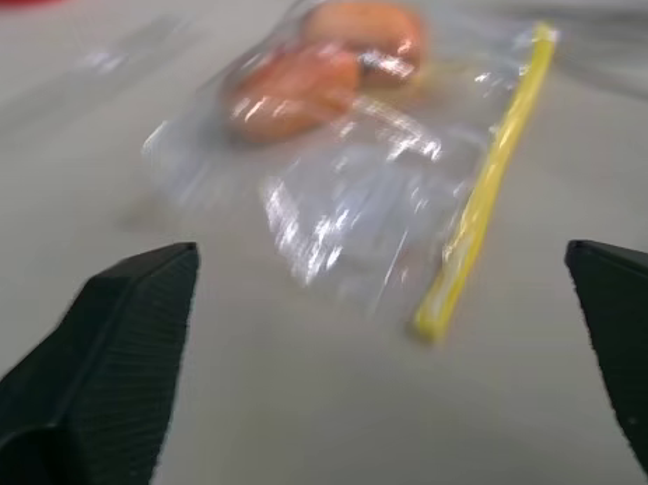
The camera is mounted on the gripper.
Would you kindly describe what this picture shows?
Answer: A clear plastic bag with a yellow strip along one edge and rounded orange-brown items inside lies on a pale surface, with dark gripper fingers at both sides of the view.
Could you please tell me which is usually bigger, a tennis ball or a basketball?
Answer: A basketball is usually bigger than a tennis ball.
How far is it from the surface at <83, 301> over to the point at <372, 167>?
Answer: The estimated distance from the point at <372, 167> to the surface at <83, 301> is 189 millimeters.
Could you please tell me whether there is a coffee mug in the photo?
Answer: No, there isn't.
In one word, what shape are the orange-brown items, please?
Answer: Oval
